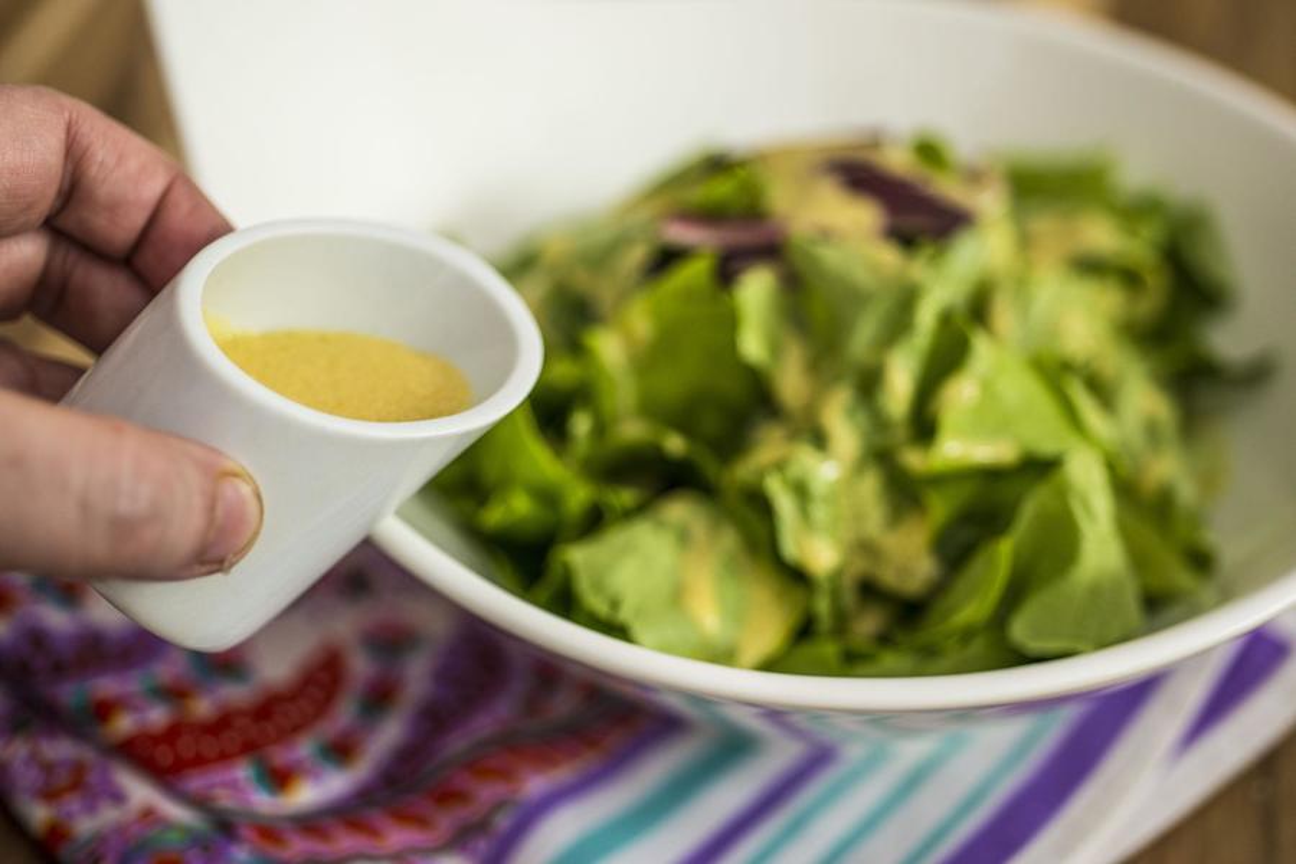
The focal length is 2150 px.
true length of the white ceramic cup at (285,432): 65 mm
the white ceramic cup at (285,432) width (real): 42 mm
